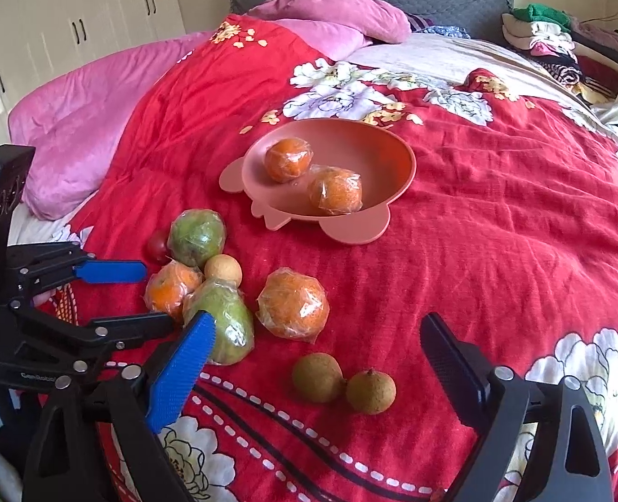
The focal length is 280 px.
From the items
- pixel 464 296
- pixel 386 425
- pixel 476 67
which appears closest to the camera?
pixel 386 425

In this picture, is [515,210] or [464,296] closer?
[464,296]

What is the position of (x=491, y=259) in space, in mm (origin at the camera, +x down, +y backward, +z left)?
(6, -146, -115)

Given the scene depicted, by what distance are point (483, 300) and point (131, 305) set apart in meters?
0.236

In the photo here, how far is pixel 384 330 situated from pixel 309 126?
217 millimetres

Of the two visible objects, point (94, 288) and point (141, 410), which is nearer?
point (141, 410)

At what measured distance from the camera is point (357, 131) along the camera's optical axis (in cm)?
25.0

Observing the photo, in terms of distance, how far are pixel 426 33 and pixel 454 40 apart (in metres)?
0.302

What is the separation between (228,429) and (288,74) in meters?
0.514

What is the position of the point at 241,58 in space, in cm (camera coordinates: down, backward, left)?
(-31.7, -36.6, 11.6)

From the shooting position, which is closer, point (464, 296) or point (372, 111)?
point (464, 296)

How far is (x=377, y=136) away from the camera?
238 millimetres

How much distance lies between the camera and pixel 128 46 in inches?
58.10

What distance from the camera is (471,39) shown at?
1.024 m

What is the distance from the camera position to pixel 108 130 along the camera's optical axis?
0.994ft

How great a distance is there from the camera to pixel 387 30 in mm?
722

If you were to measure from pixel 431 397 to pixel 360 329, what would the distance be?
0.178 feet

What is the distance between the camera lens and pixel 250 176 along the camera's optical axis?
0.787 ft

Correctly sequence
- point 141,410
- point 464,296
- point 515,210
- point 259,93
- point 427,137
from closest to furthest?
point 141,410
point 464,296
point 515,210
point 427,137
point 259,93

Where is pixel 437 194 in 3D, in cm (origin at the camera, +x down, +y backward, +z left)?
(-4.3, -19.4, -9.9)

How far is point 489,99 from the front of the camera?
29.3 centimetres

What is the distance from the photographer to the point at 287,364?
142mm

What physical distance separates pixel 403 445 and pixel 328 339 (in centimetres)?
7.1
